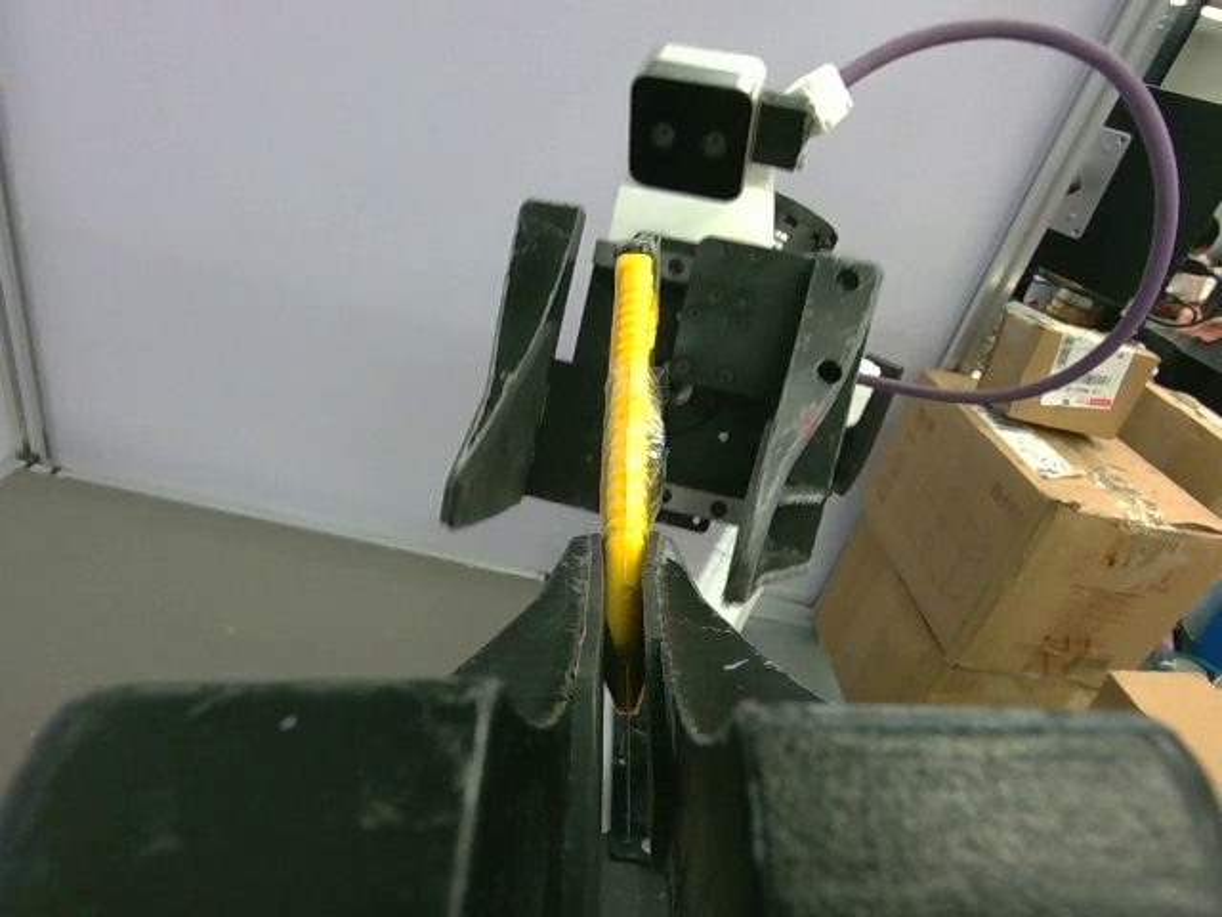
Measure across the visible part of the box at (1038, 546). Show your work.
Real size ≈ 23.2 cm
Edges: (1010, 672), (1065, 433)
Size in pixels = sqrt((1065 - 1010)^2 + (672 - 433)^2) = 245 px
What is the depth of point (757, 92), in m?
0.241
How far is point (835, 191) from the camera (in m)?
0.743
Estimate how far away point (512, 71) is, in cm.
69.2
